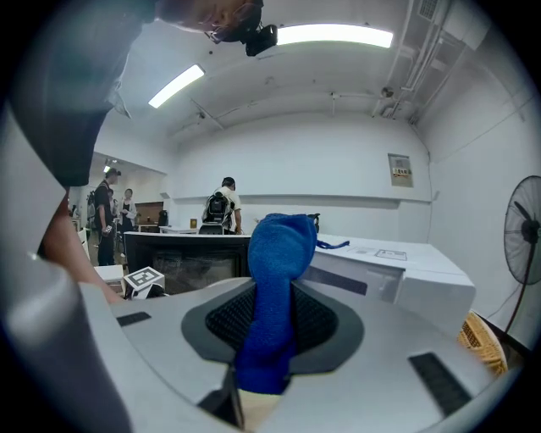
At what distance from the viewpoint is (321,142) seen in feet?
6.018

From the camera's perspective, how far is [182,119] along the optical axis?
2.076 meters

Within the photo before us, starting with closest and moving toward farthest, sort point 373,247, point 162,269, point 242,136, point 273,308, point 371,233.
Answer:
point 273,308
point 373,247
point 162,269
point 371,233
point 242,136

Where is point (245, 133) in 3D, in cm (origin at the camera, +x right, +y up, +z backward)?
(-52.6, 169.1, -231.4)

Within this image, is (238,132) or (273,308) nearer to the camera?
(273,308)

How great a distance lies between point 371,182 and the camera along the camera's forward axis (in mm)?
1585

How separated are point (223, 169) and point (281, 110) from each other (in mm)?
1622

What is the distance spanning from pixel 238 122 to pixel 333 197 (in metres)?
2.451

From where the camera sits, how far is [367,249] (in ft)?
0.610

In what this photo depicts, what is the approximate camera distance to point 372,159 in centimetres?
156.6

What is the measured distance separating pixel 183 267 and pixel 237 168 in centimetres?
235.3

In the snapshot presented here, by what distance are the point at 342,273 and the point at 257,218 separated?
2.115 metres

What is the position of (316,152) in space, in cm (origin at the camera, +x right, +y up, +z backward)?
(73.4, 102.8, -186.5)

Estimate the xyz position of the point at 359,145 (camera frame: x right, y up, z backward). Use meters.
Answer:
(1.416, 1.140, -1.627)

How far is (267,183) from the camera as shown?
7.023ft

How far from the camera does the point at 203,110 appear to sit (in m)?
1.784

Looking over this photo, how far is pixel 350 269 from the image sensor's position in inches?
6.32

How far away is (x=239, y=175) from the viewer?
2.329 metres

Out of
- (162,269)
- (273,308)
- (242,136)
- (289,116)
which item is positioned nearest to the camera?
(273,308)

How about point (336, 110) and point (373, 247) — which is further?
point (336, 110)

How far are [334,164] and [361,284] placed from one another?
2.052m

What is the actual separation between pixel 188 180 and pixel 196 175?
0.320 metres

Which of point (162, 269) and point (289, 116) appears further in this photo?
point (289, 116)
